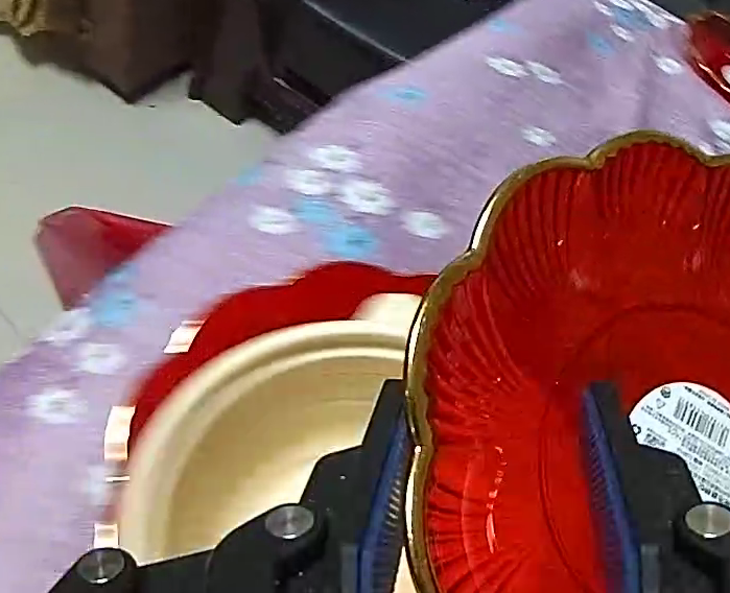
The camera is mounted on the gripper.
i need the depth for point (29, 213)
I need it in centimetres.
119.5
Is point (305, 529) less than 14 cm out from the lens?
yes
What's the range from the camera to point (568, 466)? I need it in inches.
5.2
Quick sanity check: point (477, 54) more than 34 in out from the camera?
no
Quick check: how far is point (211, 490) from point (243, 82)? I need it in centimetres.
130.4
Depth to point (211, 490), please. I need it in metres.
0.186
